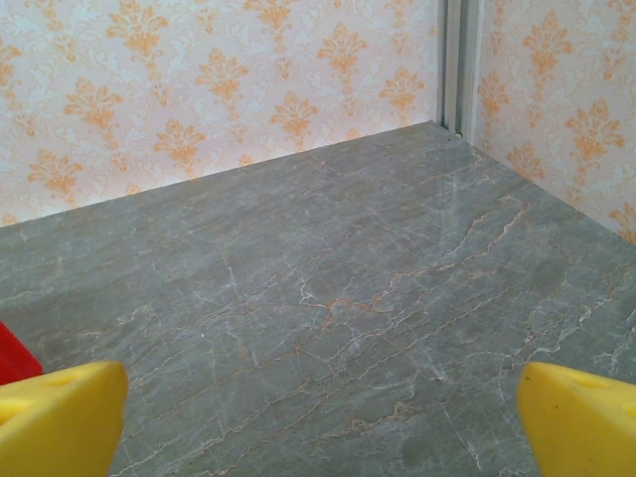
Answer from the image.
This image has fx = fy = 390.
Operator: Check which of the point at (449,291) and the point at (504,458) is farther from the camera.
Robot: point at (449,291)
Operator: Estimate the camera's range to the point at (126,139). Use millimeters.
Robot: 444
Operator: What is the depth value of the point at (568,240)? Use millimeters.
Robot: 275
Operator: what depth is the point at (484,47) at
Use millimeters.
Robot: 428
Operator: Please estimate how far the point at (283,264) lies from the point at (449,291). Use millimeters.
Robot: 124
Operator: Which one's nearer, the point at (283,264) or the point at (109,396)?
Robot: point at (109,396)
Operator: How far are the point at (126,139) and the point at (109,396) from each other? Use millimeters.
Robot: 425
